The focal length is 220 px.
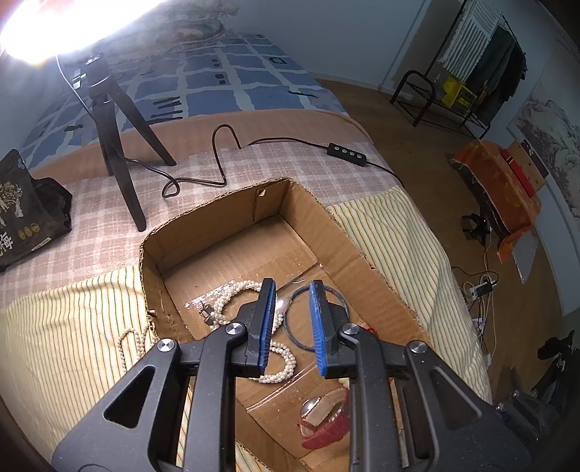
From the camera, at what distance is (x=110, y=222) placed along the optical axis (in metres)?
0.22

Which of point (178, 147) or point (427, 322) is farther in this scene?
point (178, 147)

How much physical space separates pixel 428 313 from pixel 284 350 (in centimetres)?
19.6

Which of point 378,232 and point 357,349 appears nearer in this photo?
point 357,349

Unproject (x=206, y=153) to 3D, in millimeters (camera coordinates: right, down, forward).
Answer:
(-126, -113, 305)

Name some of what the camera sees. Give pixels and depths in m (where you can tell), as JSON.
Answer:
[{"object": "cardboard box", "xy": [319, 214], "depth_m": 0.218}, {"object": "black tripod", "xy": [120, 145], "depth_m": 0.169}, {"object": "black bag", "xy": [25, 207]}, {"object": "white pearl necklace", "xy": [279, 359]}, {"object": "red-strap watch", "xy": [323, 428]}, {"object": "dark bangle", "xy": [295, 336]}]

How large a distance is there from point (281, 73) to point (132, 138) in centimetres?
50.6

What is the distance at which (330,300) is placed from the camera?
22.8cm

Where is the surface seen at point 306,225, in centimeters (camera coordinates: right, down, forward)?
(1.7, -0.4, 23.9)

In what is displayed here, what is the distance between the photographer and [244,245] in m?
0.24

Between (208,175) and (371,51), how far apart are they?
5.947ft

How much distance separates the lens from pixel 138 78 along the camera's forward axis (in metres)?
0.44

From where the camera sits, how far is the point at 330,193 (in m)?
0.32

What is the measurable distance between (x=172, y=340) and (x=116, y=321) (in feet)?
0.57

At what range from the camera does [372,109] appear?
131.6cm

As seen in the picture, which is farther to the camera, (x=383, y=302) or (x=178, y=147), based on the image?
(x=178, y=147)

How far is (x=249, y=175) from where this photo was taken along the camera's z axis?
29.8 centimetres

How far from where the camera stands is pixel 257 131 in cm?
35.4
